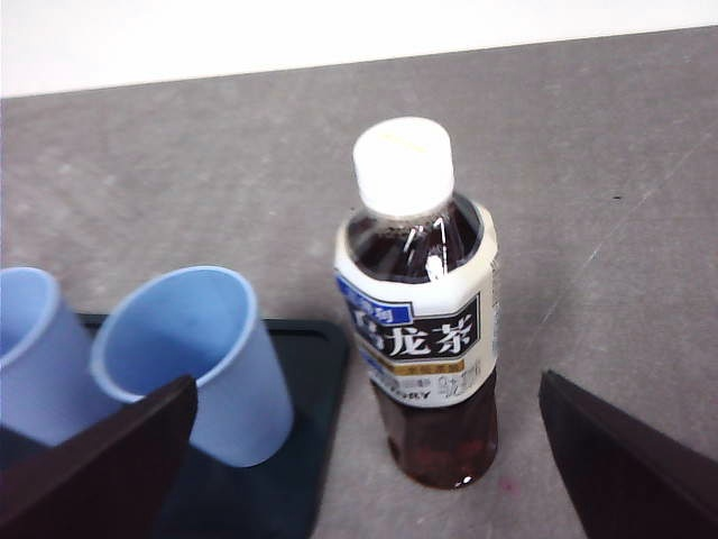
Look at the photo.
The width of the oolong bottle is 55mm.
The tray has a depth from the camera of 304mm.
